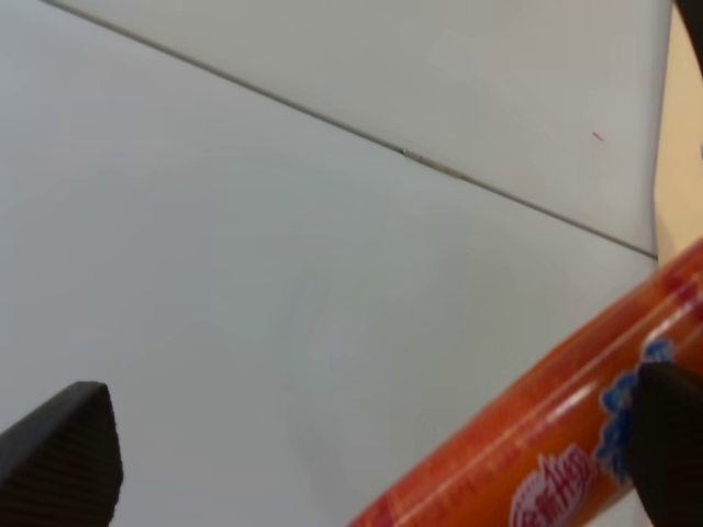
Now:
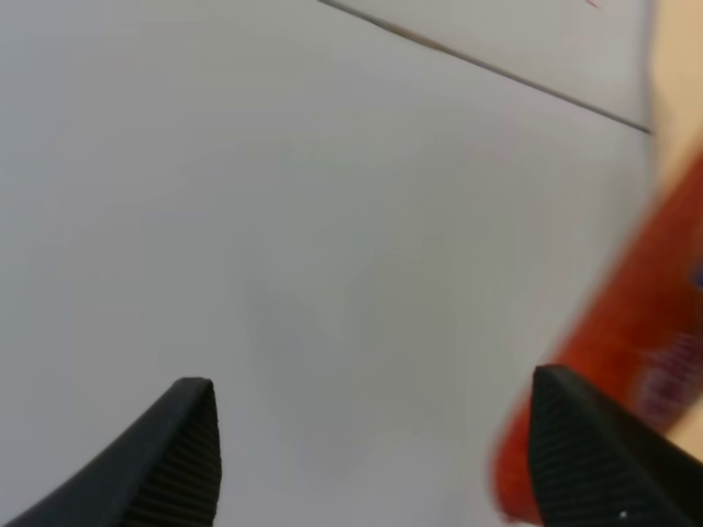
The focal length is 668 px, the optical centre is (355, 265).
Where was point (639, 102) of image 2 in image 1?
[647, 232]
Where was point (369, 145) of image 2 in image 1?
[391, 261]
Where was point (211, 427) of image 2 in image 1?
on the gripper
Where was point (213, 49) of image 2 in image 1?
[259, 174]
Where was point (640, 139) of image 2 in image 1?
[648, 264]
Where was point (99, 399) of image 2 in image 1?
[132, 487]
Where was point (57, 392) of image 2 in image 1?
hidden
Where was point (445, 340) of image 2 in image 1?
hidden
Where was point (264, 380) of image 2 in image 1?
[281, 477]
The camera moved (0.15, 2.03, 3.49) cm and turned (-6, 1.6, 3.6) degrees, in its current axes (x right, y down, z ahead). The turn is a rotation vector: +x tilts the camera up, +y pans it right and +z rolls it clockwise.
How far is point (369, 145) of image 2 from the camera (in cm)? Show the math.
Match in image 1: (391, 261)
Lens distortion: small
With the camera's turn undone = (391, 261) rotated by (6, -1.6, -3.6) degrees = (370, 189)
Shift in y = 189 − 145 = 44 px
Pixels from centre = 189 − 265 = -76 px
Depth = (focal length × move down − pixels from centre × move ahead) ÷ shift = (668 × 2.03 − (-76) × 3.49) ÷ 44 = (1356.04 − (-265.24)) ÷ 44 = 1621.28 ÷ 44 = 36.8 cm
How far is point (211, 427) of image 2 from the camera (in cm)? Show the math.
Match in image 1: it moves with the camera, so can't triangulate
Depth by eye ≈ 11.3 cm
